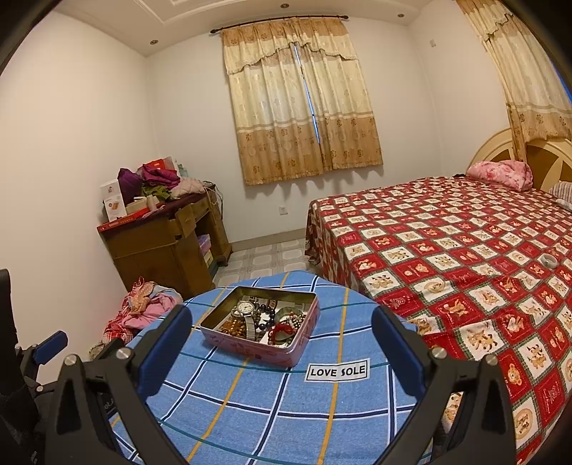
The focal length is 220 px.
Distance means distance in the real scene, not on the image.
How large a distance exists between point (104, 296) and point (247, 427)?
1409 mm

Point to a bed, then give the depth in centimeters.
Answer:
[464,258], 44.0 centimeters

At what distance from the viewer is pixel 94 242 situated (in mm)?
1072

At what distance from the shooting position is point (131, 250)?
121.3 cm

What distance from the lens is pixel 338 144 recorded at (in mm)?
2022

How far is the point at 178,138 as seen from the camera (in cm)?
200.1

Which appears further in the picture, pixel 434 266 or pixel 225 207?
pixel 225 207

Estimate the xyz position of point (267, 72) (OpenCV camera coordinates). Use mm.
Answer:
(-118, -1773, 1754)

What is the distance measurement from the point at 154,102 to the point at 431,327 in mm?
2869

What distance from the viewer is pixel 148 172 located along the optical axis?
1429mm

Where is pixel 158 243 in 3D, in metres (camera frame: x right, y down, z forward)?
(-0.746, -0.002, 1.206)

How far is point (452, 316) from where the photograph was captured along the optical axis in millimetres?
288

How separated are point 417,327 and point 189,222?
1.374 metres

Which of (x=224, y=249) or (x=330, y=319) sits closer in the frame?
(x=330, y=319)

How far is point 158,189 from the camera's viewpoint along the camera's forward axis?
4.711 feet

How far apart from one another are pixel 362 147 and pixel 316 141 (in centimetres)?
51.0

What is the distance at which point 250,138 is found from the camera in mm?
2023

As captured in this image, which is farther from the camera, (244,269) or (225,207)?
(225,207)

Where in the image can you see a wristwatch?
(247,309)
